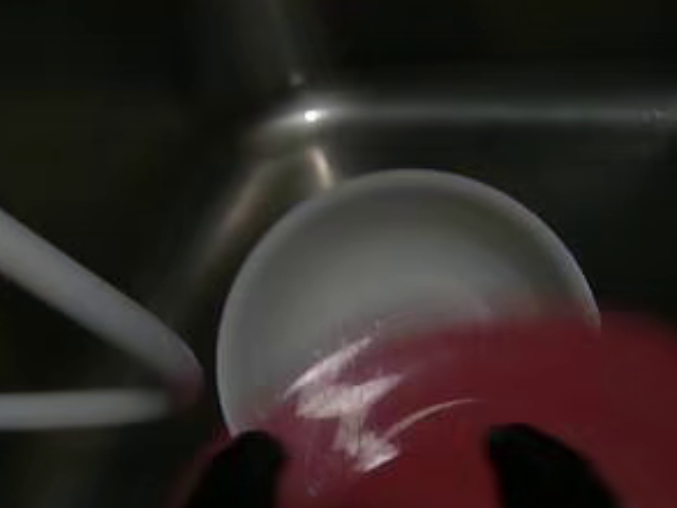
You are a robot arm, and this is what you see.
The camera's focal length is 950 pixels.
What's the distance to the spot at pixel 585,70 from the camera position? I need it in cm.
Answer:
50.5 cm.
What's the distance to the spot at pixel 511,391 from the camera position? I need it in cm.
Answer:
23.5 cm.
What's the distance to the spot at pixel 534,241 from the camera position? I need it in cm.
Answer:
37.2 cm.
